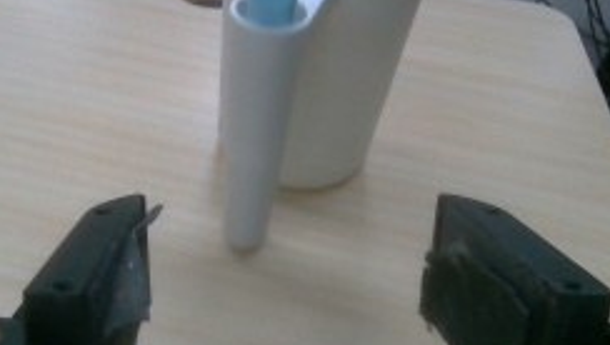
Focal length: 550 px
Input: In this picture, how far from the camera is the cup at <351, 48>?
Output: 19.1 cm
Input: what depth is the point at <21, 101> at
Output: 25.8 cm
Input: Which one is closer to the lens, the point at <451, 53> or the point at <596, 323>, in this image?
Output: The point at <596, 323>
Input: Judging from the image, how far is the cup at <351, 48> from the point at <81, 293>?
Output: 14.7 cm
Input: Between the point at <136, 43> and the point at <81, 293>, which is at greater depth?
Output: The point at <136, 43>
